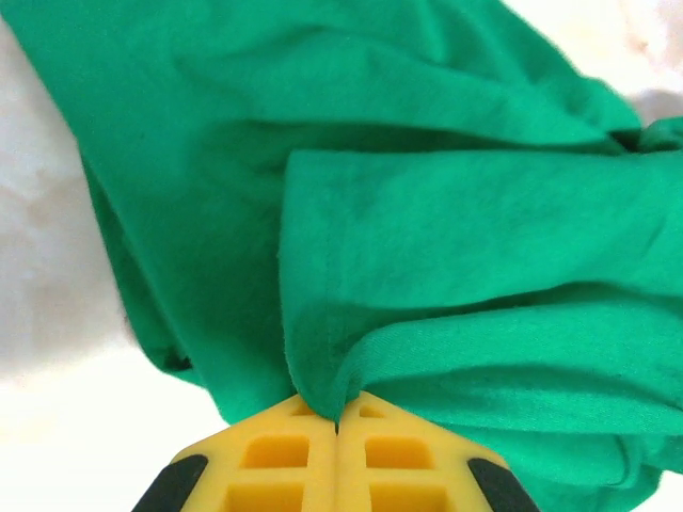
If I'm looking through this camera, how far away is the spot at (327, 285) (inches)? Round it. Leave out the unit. 5
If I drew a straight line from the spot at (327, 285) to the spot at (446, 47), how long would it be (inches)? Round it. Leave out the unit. 5
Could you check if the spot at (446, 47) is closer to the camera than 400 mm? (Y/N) Y.
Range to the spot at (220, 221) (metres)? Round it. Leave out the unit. 0.15
